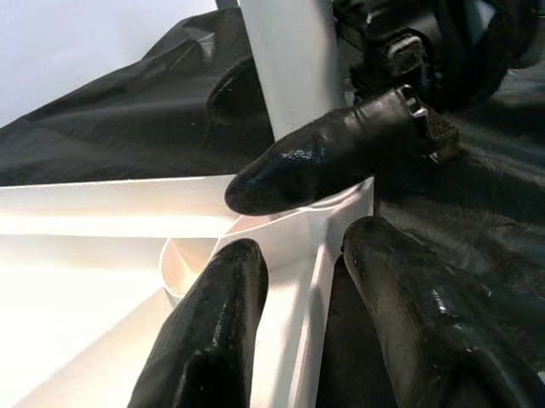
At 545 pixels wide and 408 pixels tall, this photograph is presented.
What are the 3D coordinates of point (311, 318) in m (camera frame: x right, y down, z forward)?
(0.012, 0.040, 0.118)

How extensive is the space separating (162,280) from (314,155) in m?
0.090

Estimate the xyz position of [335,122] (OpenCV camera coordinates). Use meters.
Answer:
(0.019, -0.025, 0.110)

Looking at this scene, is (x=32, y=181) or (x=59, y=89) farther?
(x=59, y=89)

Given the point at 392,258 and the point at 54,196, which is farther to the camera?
the point at 54,196

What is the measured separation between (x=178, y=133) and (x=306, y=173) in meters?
0.230

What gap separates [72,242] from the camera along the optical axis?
0.205m

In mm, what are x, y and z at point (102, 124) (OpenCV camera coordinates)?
(-186, -84, 371)

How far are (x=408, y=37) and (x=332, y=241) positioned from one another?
8.2 cm

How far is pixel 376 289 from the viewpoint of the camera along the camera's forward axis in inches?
3.02

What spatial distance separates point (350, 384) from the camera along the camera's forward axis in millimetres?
124

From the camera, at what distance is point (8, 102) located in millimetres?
472

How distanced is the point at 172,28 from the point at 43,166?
367mm

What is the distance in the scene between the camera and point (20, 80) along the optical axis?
1.573ft

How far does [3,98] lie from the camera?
18.41 inches

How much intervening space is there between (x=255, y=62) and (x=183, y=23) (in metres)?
0.520

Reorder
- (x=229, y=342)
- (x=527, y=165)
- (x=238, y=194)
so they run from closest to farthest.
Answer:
(x=229, y=342), (x=238, y=194), (x=527, y=165)

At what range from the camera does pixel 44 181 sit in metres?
0.310

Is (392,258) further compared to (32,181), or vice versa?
(32,181)

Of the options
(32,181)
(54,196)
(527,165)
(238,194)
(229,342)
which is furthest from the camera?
(32,181)

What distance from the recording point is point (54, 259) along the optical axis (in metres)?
0.216

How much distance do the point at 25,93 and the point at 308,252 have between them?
52.8cm

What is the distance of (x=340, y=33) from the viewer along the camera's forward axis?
132 millimetres
